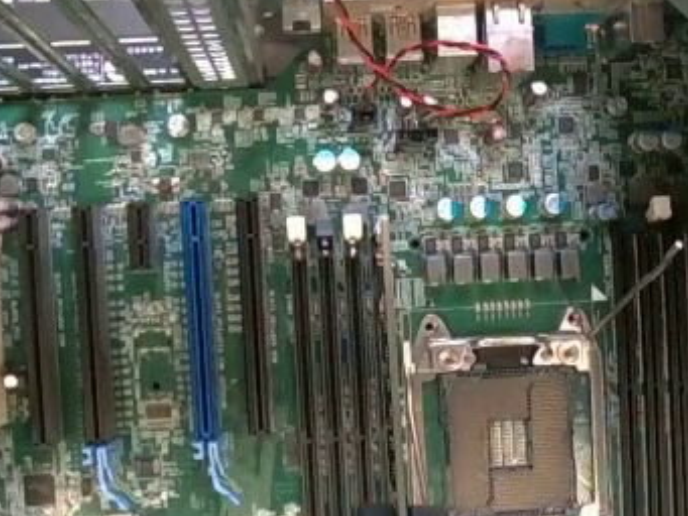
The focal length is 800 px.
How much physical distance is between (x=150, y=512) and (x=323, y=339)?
0.096 m

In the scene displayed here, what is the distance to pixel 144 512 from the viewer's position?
305 millimetres

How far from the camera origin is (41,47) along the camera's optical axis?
0.829 ft

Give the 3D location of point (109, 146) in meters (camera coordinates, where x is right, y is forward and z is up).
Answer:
(-0.091, 0.311, 0.043)

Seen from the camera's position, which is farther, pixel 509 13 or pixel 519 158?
pixel 519 158

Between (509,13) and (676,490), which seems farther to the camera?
(676,490)

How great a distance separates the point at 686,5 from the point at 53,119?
232 millimetres

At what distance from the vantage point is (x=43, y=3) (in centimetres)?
21.8

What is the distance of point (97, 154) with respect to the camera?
31.1 cm

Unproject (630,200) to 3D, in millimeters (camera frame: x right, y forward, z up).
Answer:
(112, 313, 22)

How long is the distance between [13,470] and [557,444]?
214 mm

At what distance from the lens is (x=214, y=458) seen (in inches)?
11.54

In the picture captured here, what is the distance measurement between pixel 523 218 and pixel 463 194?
2.6cm

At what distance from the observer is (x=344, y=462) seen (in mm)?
305

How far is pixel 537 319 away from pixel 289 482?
0.384 ft

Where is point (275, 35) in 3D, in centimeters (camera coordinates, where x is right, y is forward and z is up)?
(-2.6, 30.1, 8.3)

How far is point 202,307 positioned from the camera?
0.300 meters

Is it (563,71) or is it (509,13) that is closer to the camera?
(509,13)

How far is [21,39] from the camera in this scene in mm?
245

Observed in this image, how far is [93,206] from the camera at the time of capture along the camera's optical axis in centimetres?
30.0

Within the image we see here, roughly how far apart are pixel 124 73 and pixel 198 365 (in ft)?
0.360
